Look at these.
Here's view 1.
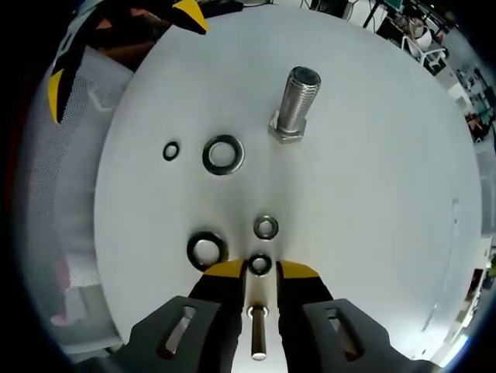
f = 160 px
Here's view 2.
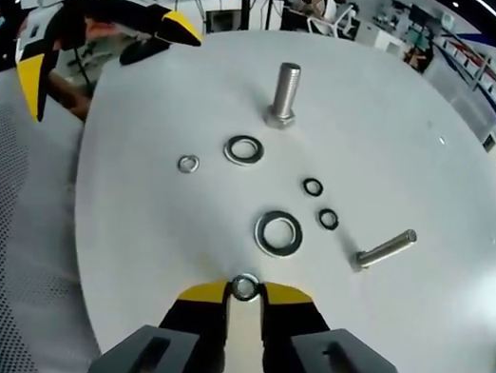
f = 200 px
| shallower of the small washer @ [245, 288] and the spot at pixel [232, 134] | the small washer @ [245, 288] |
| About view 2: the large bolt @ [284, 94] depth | 170 mm |
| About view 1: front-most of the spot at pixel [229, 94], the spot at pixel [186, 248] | the spot at pixel [186, 248] |
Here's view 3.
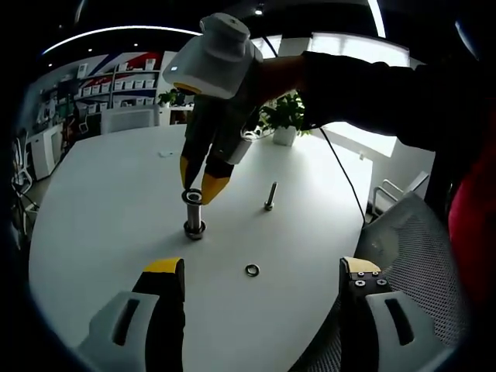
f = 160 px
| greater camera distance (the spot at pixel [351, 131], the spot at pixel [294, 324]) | the spot at pixel [351, 131] |
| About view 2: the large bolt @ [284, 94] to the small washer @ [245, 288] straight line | 162 mm |
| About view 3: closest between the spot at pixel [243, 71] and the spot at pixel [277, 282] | the spot at pixel [243, 71] |
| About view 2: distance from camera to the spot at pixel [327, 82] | 276 mm |
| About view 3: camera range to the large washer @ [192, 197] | 203 mm |
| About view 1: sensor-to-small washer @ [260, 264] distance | 120 mm |
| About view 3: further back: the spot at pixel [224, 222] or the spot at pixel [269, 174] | the spot at pixel [269, 174] |
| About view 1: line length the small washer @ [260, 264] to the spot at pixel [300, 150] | 99 mm |
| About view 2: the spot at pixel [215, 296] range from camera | 83 mm |
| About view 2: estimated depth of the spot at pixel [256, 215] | 146 mm |
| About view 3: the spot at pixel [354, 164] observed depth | 1012 mm |
